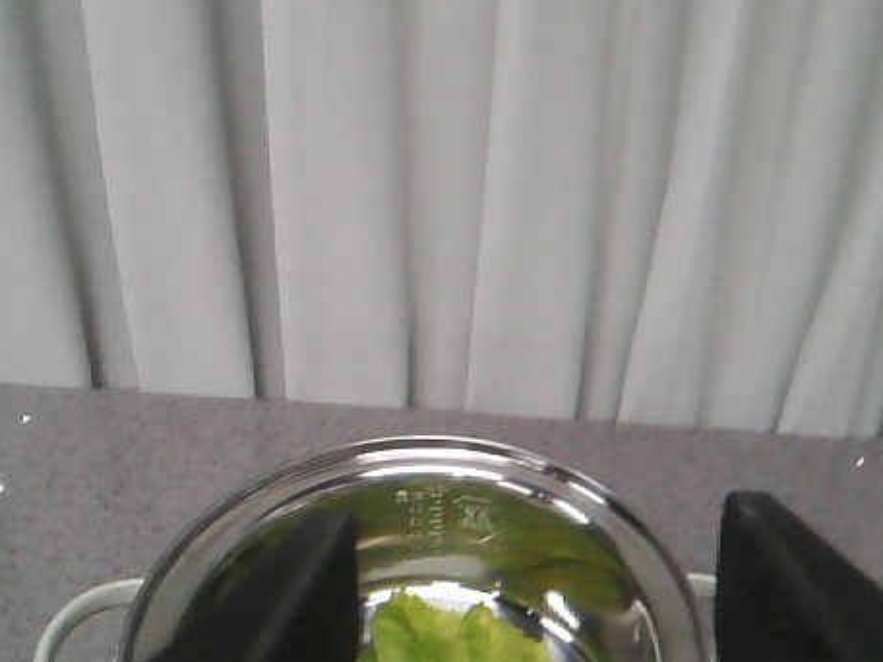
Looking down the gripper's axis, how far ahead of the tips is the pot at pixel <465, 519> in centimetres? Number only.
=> 32.9
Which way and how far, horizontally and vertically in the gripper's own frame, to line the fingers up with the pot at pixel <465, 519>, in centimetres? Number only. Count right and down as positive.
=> -2.9, 20.9
